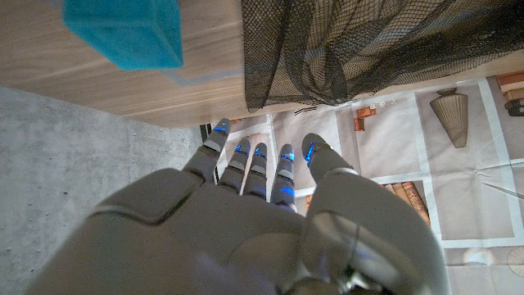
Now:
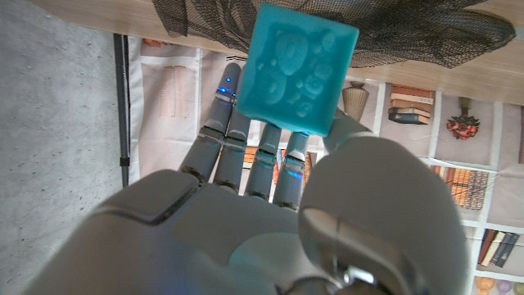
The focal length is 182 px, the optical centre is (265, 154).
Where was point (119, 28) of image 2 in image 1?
[203, 120]
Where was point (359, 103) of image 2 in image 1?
[458, 110]
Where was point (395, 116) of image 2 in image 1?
[518, 110]
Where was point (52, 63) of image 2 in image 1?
[165, 162]
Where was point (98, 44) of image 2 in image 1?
[188, 137]
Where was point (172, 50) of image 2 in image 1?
[246, 122]
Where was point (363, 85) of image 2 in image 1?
[455, 90]
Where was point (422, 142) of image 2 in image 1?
out of view
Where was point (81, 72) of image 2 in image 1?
[180, 163]
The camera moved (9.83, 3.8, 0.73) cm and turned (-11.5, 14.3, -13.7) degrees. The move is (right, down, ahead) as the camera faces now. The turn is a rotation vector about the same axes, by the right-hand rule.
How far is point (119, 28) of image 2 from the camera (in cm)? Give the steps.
In image 1: (203, 120)
Lens distortion: small, but non-square pixels can throw off triangulation
Depth by eye ≈ 44.5 cm
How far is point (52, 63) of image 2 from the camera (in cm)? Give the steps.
In image 1: (165, 162)
Lens distortion: small, but non-square pixels can throw off triangulation
Depth by eye ≈ 44.0 cm
